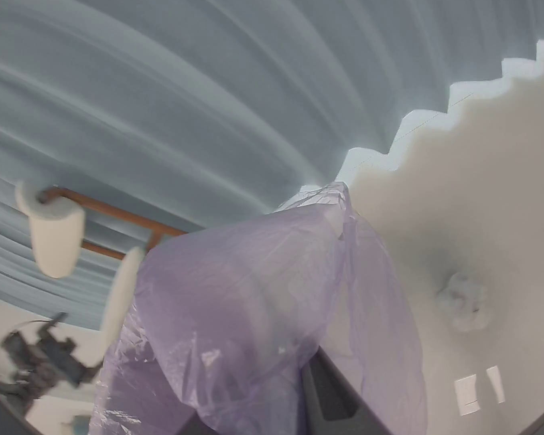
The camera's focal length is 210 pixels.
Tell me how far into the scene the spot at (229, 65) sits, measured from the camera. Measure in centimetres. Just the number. 35.3
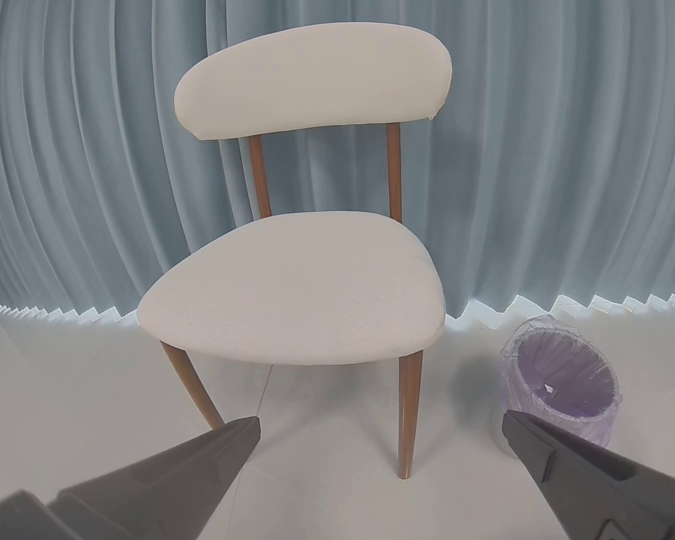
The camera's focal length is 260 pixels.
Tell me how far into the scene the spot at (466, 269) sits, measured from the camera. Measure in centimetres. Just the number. 68.9
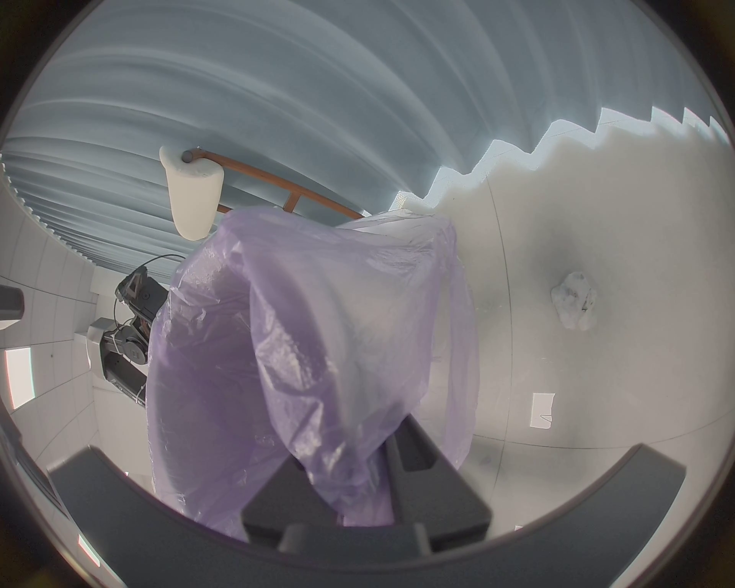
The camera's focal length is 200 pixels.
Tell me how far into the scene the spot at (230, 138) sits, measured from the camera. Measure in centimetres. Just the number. 39.6
